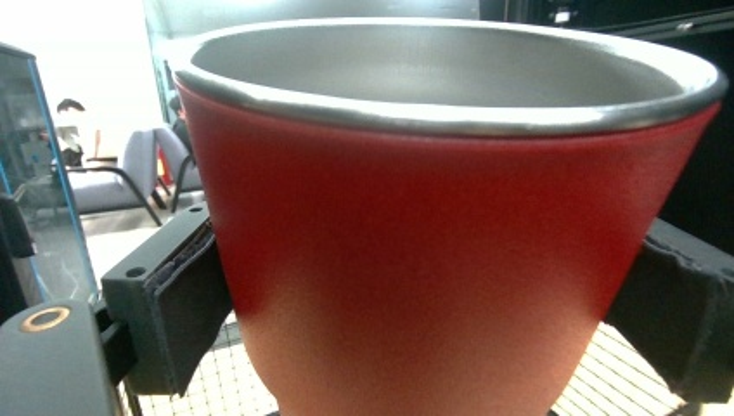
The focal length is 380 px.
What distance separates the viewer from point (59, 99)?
2.953m

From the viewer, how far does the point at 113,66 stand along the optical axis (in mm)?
3095

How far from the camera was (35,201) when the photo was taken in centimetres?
128.5

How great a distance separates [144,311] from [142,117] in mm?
3812

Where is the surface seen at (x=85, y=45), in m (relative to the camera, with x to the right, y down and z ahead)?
(-2.256, -1.301, 2.985)

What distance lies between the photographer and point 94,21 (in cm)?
297.9

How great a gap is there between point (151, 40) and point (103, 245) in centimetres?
182.5

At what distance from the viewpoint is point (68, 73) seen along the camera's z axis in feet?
9.735

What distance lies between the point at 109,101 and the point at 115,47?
44.1 cm

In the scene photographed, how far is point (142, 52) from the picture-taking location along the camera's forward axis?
3.179 m

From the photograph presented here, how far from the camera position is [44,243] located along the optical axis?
51.33 inches

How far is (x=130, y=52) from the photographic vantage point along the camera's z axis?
3133 mm

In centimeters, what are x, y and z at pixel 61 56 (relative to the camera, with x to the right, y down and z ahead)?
(-239.8, -119.1, 292.3)

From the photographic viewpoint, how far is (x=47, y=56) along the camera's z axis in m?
2.883

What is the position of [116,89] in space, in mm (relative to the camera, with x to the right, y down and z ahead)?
(-2099, -998, 3124)

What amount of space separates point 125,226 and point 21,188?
1.728 metres
